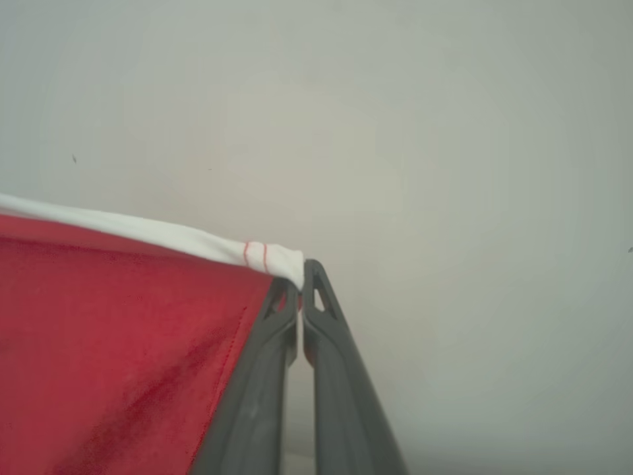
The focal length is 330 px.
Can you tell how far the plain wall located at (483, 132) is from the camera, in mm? 303 mm
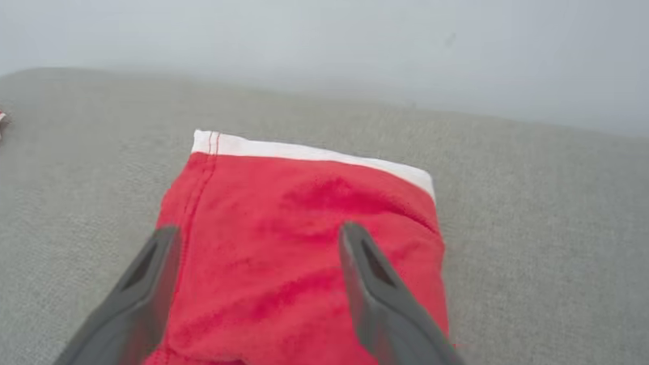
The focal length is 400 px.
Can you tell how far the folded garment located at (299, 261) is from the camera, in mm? 198 mm
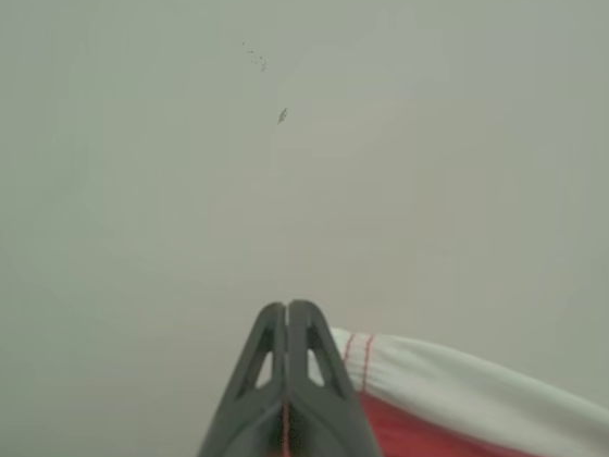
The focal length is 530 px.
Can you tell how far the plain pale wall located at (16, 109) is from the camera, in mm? 332 mm
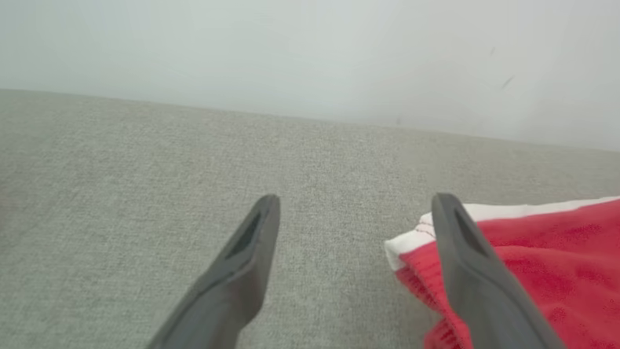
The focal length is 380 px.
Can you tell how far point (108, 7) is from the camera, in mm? 417 mm
